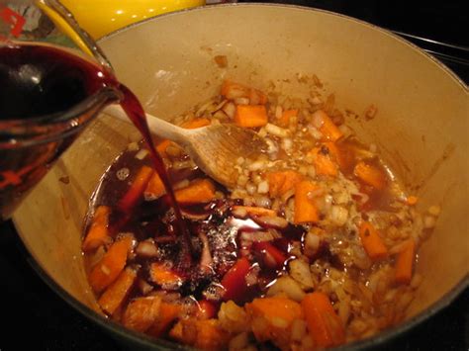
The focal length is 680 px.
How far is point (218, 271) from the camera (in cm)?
47.4
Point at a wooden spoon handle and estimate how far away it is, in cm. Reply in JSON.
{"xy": [152, 125], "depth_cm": 48.4}
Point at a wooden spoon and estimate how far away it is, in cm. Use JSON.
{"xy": [207, 144], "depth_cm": 52.9}
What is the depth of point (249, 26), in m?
0.540
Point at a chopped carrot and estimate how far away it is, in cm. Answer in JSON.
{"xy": [110, 264], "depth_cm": 48.2}
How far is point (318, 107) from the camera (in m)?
0.587
